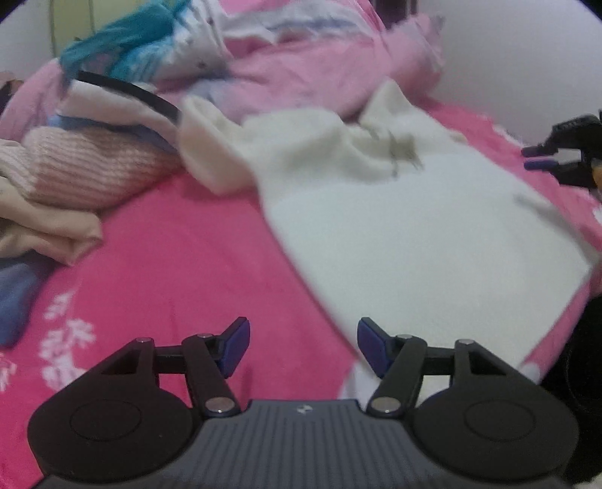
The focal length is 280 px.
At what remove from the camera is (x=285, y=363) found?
0.642 feet

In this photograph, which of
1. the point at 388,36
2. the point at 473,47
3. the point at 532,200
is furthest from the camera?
the point at 473,47

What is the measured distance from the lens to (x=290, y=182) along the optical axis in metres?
0.33

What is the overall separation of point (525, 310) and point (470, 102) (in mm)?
1628

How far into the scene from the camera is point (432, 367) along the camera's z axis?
0.296ft

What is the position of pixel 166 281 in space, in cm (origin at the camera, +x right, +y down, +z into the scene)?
(-13.1, 1.9, 25.4)

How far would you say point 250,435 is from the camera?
51mm

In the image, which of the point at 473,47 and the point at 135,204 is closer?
the point at 135,204

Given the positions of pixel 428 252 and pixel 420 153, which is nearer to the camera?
pixel 428 252

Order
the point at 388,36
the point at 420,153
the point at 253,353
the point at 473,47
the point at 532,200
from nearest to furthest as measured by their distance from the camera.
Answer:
1. the point at 253,353
2. the point at 532,200
3. the point at 420,153
4. the point at 388,36
5. the point at 473,47

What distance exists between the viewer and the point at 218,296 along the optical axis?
0.789 ft

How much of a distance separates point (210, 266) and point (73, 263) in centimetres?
20.4

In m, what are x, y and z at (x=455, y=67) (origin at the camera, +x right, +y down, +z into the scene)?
(0.917, -1.152, 1.191)

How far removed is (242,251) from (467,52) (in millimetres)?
1748

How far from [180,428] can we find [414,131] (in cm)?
52.7

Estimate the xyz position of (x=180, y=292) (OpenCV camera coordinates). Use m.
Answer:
(-0.111, 0.028, 0.243)

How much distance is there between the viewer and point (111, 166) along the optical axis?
340mm

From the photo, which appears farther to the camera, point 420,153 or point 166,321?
point 420,153

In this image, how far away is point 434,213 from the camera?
1.021 ft

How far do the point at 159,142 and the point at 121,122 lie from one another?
77mm

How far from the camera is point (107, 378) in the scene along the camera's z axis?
0.06 metres

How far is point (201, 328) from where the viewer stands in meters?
0.22

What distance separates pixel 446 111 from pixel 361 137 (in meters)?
0.59
